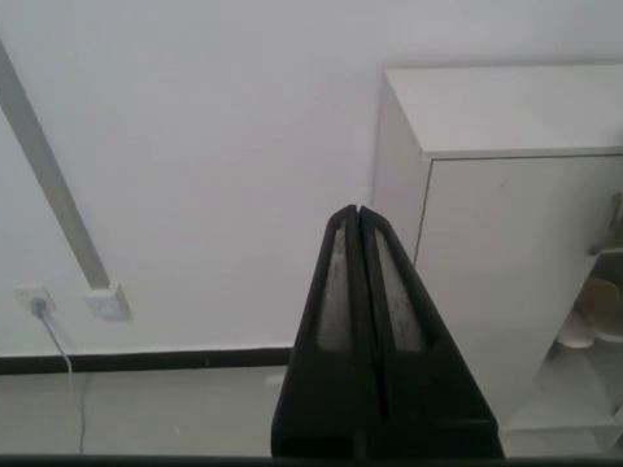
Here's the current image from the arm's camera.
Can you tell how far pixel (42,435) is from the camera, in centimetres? 94.6
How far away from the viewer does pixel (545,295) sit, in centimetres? 54.2
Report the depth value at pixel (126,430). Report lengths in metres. 0.946
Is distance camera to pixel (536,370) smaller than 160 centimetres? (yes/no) yes
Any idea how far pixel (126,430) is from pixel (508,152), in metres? 0.960
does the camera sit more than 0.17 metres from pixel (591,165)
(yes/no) yes
